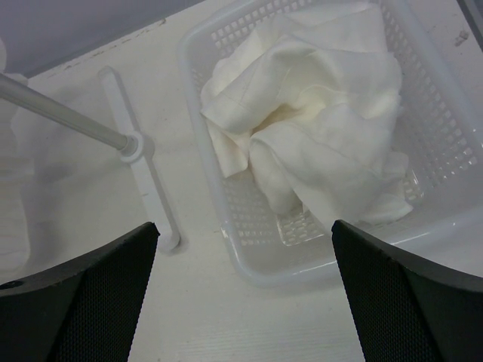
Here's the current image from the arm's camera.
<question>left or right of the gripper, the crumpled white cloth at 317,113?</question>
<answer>right</answer>
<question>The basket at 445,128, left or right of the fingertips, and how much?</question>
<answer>0.201 m right</answer>
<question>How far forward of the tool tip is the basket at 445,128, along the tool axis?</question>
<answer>0.153 m</answer>
